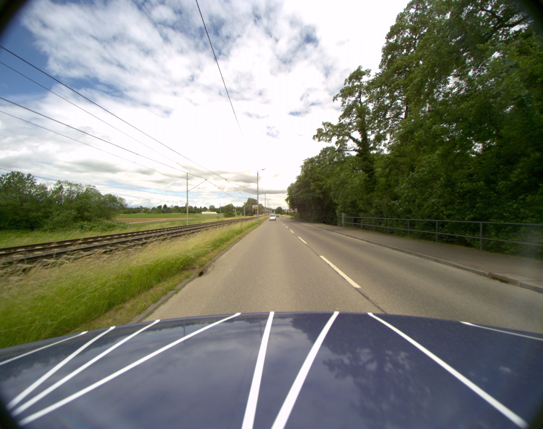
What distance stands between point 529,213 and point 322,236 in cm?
956

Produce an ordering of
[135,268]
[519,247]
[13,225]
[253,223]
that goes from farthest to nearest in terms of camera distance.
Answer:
[13,225], [253,223], [519,247], [135,268]

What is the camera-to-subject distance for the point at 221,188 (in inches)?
1229

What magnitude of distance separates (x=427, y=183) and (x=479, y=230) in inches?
193

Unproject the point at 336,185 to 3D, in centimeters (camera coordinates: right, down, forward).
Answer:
(533, -263, 1591)

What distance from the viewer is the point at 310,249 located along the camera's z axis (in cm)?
906

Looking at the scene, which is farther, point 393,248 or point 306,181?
point 306,181

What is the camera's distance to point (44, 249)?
31.7ft

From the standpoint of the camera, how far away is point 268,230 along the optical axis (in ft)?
66.4

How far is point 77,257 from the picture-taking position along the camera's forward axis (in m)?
7.97

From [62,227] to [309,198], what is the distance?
39.9 m

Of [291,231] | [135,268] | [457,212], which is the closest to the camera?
[135,268]

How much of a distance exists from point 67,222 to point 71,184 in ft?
25.3

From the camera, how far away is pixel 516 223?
6.39 m

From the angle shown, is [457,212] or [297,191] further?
[297,191]

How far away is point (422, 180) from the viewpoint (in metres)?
11.6

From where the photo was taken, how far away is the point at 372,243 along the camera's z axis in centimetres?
1077

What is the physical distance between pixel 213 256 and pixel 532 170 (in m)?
11.9

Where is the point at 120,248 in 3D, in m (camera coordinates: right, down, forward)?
(-8.02, 1.67, 10.07)

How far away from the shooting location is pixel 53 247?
9936 millimetres

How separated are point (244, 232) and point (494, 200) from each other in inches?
585

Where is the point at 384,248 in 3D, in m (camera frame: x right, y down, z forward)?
(5.49, 1.55, 9.35)

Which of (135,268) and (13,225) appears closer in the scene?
(135,268)
